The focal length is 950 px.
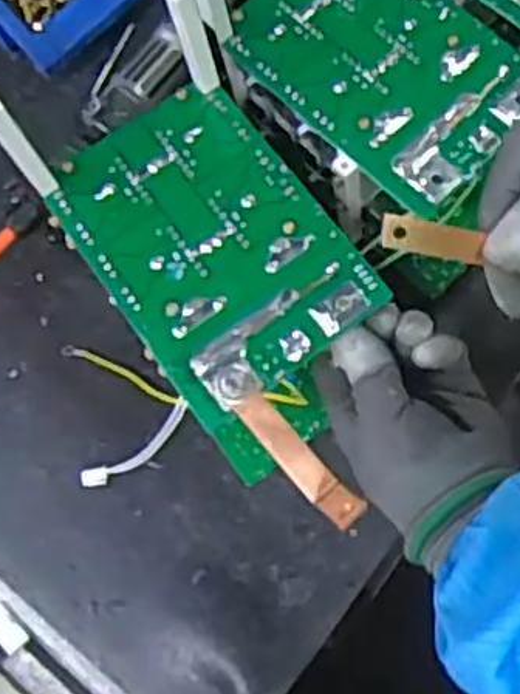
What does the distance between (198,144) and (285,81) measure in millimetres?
59

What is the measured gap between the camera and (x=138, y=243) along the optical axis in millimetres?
490

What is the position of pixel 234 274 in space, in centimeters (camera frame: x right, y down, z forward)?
(-1.2, -3.7, 48.0)

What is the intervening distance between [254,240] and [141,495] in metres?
0.186

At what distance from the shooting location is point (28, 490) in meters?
0.595

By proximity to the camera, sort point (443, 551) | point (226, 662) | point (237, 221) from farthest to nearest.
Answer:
point (226, 662) → point (237, 221) → point (443, 551)

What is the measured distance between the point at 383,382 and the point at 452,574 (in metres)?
0.099

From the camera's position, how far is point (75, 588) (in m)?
0.583

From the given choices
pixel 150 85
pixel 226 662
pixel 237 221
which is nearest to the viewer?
pixel 237 221

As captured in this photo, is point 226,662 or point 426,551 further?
point 226,662

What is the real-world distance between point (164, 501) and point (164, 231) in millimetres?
177

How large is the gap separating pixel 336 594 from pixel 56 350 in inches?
9.01

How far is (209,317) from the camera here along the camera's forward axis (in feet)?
1.555

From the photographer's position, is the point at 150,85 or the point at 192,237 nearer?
the point at 192,237

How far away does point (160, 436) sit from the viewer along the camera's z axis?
1.945 feet

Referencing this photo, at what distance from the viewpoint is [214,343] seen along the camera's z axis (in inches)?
18.53

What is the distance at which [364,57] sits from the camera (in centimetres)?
50.4

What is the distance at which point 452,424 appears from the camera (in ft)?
1.514

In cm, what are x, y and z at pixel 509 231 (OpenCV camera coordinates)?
(10.9, -5.1, 40.5)

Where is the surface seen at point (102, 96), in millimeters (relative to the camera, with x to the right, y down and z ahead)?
(-103, -166, 626)

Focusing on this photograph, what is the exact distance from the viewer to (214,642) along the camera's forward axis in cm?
56.0

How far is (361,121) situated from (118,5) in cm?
24.6

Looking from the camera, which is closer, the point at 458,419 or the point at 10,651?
the point at 458,419
